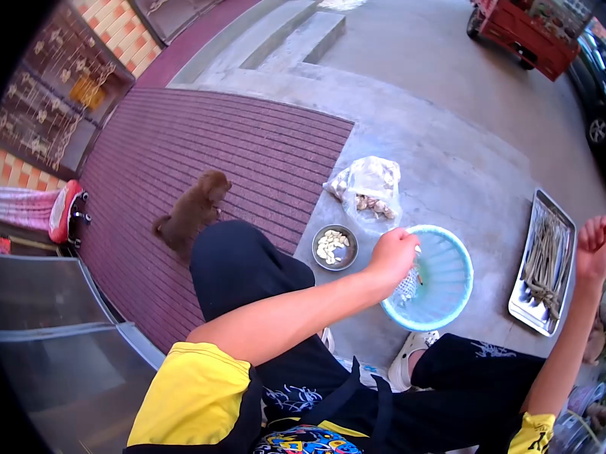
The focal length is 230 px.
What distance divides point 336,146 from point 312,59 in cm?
118.6

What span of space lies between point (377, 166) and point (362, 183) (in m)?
0.115

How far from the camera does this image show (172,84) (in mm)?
1200

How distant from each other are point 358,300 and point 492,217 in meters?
0.780

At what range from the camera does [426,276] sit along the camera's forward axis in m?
0.620

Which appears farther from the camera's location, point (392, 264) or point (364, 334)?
point (364, 334)

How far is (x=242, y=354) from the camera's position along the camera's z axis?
0.216 meters

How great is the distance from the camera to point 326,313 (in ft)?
0.814

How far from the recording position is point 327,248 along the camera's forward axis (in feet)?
2.422

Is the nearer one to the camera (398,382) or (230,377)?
(230,377)

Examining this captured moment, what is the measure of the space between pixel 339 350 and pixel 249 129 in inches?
36.33

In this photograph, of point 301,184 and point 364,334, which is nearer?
point 364,334

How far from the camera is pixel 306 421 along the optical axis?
0.987ft

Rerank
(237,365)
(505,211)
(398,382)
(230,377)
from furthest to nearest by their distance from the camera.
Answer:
(505,211), (398,382), (237,365), (230,377)

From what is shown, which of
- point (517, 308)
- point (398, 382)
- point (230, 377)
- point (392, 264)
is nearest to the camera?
point (230, 377)

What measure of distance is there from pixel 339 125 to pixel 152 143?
3.287ft

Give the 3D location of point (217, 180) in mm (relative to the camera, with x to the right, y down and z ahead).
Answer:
(-263, -141, 673)

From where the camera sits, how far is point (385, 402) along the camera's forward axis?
1.085 feet

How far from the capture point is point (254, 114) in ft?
3.079

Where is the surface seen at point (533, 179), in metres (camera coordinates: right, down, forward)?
(1.295, -0.292, 0.813)

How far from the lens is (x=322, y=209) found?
0.789 metres

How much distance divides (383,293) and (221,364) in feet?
0.683

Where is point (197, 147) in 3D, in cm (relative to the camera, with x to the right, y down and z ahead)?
(-49.0, -35.8, 94.5)
